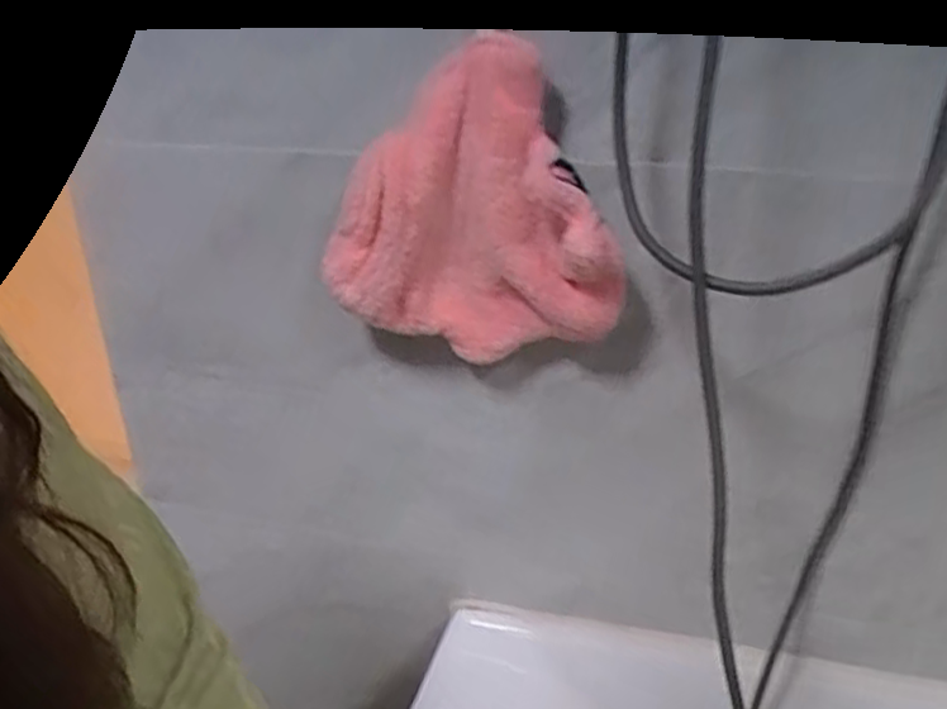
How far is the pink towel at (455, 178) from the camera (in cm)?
46.8
